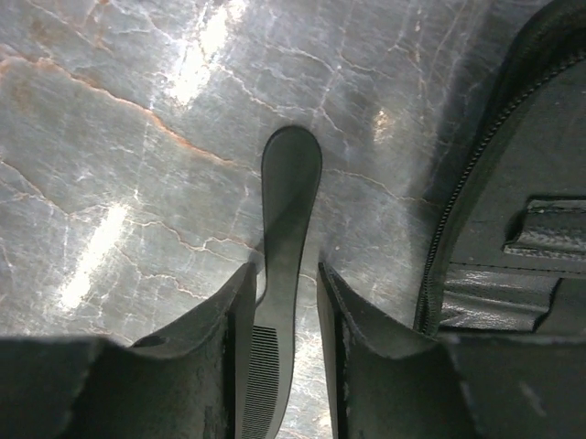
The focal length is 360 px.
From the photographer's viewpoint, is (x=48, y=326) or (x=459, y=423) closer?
(x=459, y=423)

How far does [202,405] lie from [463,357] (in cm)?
4.4

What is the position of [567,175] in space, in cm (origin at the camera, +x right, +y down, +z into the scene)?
(8.6, -1.4, 11.0)

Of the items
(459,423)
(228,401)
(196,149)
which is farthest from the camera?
(196,149)

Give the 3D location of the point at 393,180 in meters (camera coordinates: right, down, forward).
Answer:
(0.037, -0.014, 0.129)

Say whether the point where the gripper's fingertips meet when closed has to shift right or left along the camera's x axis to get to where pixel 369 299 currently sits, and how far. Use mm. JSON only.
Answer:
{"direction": "right", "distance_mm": 36}

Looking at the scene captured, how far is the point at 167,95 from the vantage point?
0.390 ft

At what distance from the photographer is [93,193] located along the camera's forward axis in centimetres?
14.0

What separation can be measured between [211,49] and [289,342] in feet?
0.43

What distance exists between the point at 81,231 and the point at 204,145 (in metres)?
0.07

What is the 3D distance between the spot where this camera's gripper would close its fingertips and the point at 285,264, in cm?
0.3

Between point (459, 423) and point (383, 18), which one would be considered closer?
point (459, 423)

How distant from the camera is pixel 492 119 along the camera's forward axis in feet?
0.31

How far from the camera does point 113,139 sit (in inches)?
5.04

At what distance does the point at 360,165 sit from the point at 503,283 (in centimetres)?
7.5

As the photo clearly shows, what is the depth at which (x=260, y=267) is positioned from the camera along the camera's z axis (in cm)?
15.3

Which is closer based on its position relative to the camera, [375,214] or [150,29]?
[150,29]

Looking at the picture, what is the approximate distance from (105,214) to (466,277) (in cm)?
14.6

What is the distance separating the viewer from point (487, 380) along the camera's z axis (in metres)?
0.03

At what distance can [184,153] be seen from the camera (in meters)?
0.13

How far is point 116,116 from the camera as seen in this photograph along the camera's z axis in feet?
0.41

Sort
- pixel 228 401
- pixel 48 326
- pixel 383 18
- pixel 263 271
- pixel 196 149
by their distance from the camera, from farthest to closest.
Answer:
pixel 48 326 → pixel 263 271 → pixel 196 149 → pixel 383 18 → pixel 228 401

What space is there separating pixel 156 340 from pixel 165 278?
0.09 metres

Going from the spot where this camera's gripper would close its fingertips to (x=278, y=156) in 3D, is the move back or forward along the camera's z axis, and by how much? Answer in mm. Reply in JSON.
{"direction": "back", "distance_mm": 23}

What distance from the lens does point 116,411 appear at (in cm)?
3.7

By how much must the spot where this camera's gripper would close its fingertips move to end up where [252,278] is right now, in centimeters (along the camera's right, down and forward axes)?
(-1.3, 0.1, -1.6)

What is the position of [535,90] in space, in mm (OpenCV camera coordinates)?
(58, -31, 85)
